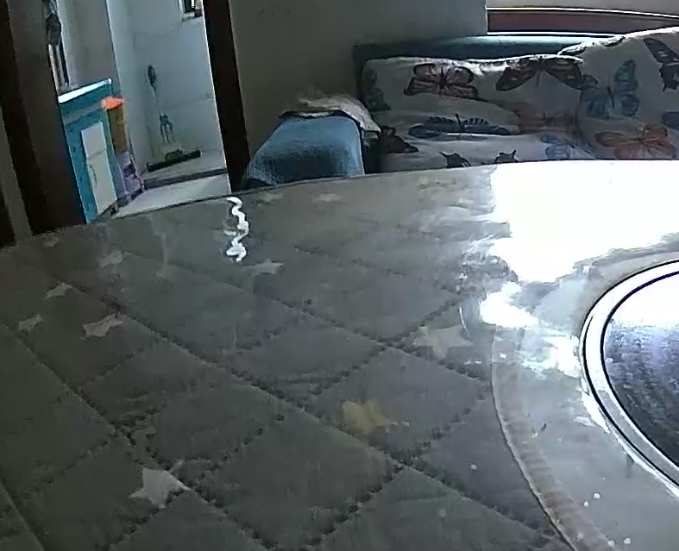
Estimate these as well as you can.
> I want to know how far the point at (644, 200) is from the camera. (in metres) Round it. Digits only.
0.42
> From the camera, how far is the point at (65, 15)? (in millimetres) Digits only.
3543
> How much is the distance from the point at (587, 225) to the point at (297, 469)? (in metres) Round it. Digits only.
0.26
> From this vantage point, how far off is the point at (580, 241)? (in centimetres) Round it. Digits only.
36
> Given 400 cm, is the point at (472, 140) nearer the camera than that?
Yep.
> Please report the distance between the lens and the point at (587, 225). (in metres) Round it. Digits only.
0.38
